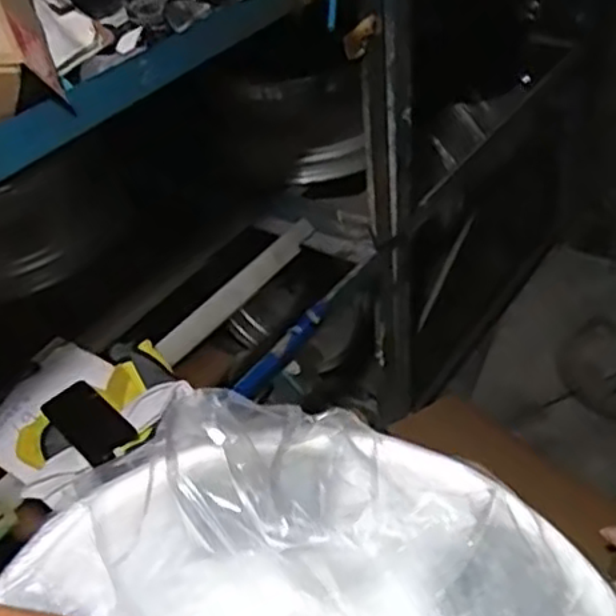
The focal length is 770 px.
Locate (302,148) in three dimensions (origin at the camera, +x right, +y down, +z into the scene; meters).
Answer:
(-0.015, -0.350, 1.691)

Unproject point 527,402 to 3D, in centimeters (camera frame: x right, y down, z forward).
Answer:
(61.6, 26.5, 219.5)

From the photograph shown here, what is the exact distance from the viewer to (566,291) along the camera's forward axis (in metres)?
2.445

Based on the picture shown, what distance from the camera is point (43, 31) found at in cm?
78.5

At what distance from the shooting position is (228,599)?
54.9 cm

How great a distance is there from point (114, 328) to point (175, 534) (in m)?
0.792

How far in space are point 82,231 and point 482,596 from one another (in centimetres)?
125.8

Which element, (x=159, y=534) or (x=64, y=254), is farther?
(x=64, y=254)

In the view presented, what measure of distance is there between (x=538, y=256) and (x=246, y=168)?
1.202 m

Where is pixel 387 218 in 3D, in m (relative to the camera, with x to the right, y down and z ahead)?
(0.148, -0.169, 1.452)

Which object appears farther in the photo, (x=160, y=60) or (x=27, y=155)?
(x=160, y=60)

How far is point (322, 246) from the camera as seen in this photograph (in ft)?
5.154

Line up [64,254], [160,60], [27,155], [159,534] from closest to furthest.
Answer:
[159,534]
[27,155]
[160,60]
[64,254]

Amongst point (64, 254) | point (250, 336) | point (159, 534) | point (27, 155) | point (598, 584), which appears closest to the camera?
point (598, 584)

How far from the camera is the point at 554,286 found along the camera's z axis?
97.11 inches

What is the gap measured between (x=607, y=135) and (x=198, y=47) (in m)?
1.780

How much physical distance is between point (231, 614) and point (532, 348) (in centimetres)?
195.1

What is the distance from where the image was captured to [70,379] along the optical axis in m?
1.217

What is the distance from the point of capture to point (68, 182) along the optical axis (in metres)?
1.537

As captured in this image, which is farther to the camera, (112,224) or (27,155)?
(112,224)

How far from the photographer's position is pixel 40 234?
1527 mm

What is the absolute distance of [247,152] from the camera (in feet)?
5.508

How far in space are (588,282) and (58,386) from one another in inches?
70.50
